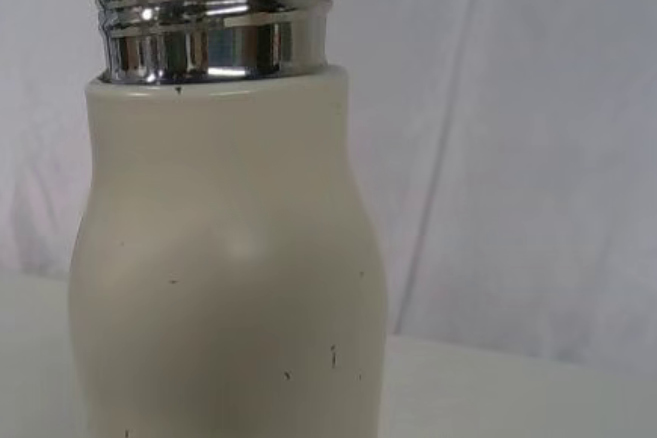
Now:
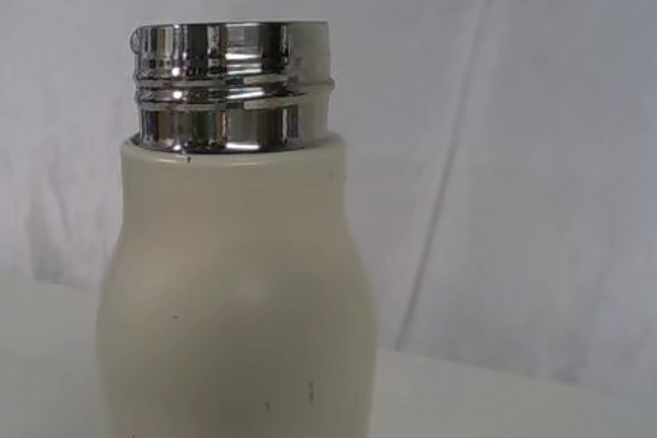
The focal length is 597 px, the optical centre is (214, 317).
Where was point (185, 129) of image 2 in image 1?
[158, 55]
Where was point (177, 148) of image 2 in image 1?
[151, 79]
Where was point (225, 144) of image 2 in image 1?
[207, 70]
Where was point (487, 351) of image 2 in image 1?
[487, 332]
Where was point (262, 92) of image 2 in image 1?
[246, 6]
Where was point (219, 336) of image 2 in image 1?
[203, 296]
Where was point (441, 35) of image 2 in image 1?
[434, 4]
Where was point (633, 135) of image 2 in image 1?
[636, 102]
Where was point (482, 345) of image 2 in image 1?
[483, 326]
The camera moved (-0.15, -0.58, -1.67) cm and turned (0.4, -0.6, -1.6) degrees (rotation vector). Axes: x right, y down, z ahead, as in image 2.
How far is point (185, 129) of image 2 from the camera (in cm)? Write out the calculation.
Match in image 1: (158, 55)
Lens distortion: small
Without the rotation = (158, 55) rotated by (-0.4, 0.6, 1.6) degrees = (172, 59)
Shift in y = 59 - 129 = -70 px
Pixels from centre = 59 - 317 = -258 px
Depth = (focal length · move down - pixels from centre · move ahead) / shift = (597 · (-0.58) - (-258) · (-1.67)) / (-70) = (-346.26 - 430.86) / (-70) = -777.12 / (-70) = 11.1 cm
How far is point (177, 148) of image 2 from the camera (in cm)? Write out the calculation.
Match in image 1: (151, 79)
Lens distortion: small
Without the rotation = (151, 79) rotated by (-0.4, 0.6, 1.6) degrees = (164, 82)
Shift in y = 82 - 148 = -66 px
Pixels from centre = 82 - 317 = -235 px
Depth = (focal length · move down - pixels from centre · move ahead) / shift = (597 · (-0.58) - (-235) · (-1.67)) / (-66) = (-346.26 - 392.45) / (-66) = -738.71 / (-66) = 11.2 cm
